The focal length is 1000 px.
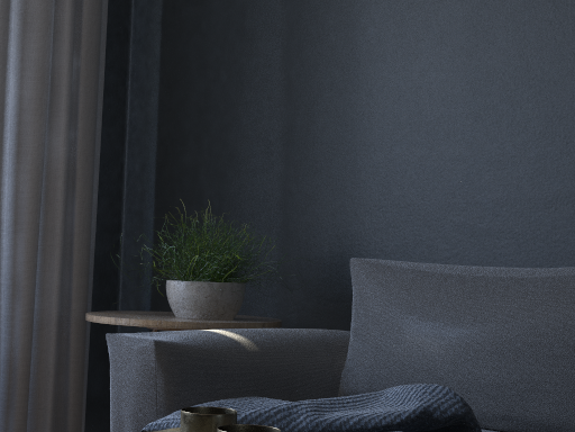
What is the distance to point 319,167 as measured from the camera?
3198 mm

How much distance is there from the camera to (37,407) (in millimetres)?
3388

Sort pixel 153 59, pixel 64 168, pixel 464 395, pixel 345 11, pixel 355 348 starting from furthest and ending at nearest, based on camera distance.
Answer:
pixel 153 59
pixel 64 168
pixel 345 11
pixel 355 348
pixel 464 395

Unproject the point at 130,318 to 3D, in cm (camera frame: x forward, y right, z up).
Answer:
(277, -44, -29)

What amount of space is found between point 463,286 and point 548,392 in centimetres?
34

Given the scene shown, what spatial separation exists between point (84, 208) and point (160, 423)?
5.00 ft

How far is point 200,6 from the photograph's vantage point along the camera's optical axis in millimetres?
3650

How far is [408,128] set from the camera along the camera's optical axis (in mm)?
2966

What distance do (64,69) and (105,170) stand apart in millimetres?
529

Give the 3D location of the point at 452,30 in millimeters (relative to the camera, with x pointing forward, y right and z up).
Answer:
(2880, 468, 529)

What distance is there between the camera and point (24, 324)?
3317 mm

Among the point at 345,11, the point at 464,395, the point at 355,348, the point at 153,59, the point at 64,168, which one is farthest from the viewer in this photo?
the point at 153,59

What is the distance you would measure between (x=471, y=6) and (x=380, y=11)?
1.06 ft

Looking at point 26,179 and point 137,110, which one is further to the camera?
point 137,110

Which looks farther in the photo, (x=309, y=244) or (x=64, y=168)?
(x=64, y=168)

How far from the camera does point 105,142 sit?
12.6 ft

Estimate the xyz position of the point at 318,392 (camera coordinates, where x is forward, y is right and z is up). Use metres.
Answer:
(2.61, 0.08, -0.45)

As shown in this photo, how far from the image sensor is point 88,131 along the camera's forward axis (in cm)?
352

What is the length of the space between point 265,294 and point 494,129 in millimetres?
981

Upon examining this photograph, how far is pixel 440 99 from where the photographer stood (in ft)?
9.49

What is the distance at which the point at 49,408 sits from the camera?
3.38 meters

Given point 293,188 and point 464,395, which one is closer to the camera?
point 464,395

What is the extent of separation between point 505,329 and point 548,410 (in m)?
0.19
